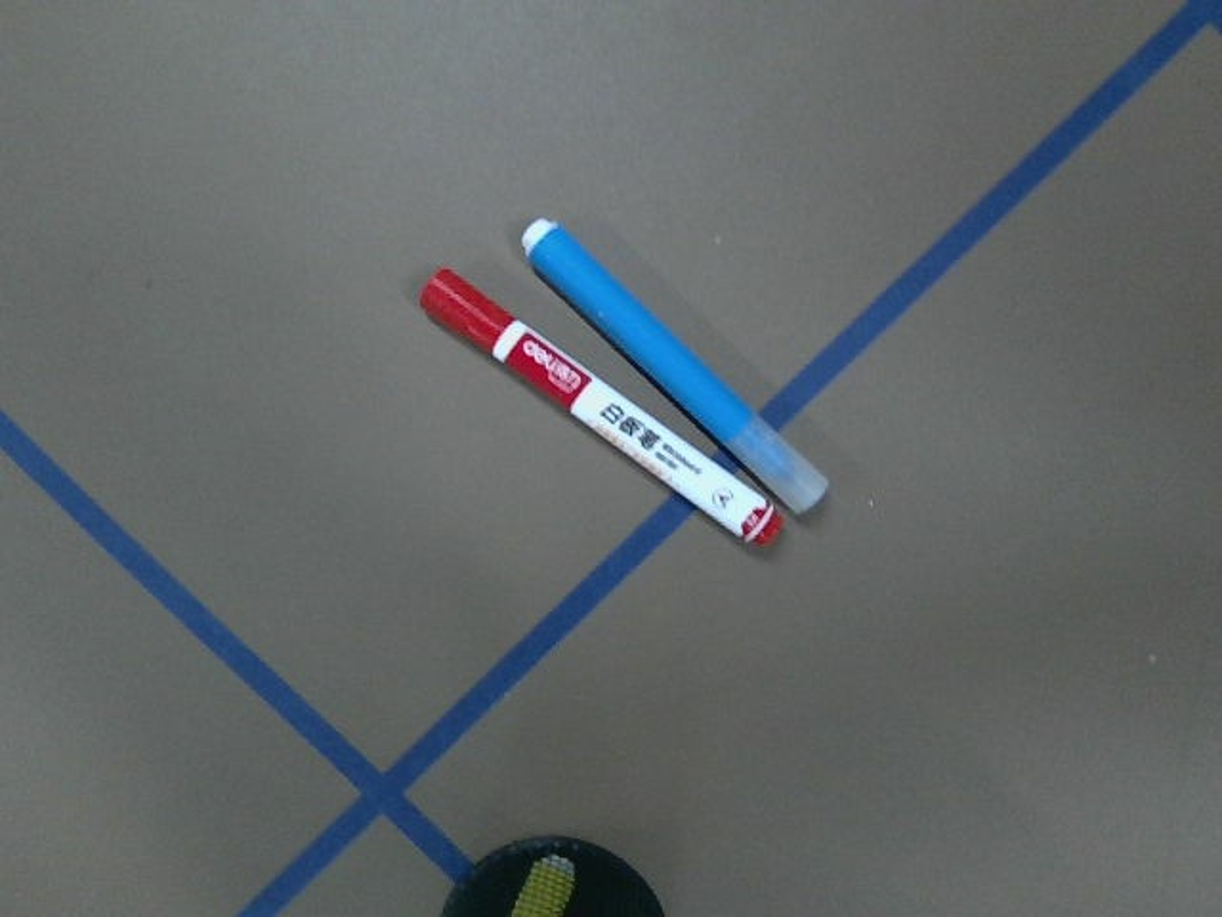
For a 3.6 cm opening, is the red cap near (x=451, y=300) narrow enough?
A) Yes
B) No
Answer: A
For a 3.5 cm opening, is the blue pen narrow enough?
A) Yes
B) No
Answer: A
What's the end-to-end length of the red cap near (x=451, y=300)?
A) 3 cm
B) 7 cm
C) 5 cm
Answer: A
